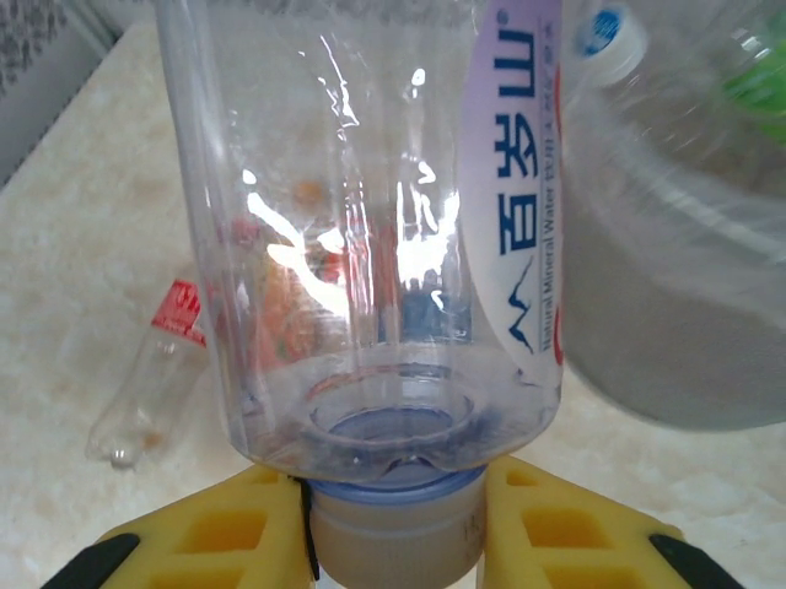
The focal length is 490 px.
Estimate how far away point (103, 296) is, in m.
0.52
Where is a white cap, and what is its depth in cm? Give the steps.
Location: (612, 39)
Opposite edges: (584, 67), (639, 21)
Span in pixels = √((639 − 584)² + (67 − 21)²) = 72 px
Physical span ≈ 3.5 cm
Depth = focal length × physical span / span in pixels = 490 × 3.5 / 72 = 23.8 cm
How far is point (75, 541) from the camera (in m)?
0.41
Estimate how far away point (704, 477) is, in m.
0.34
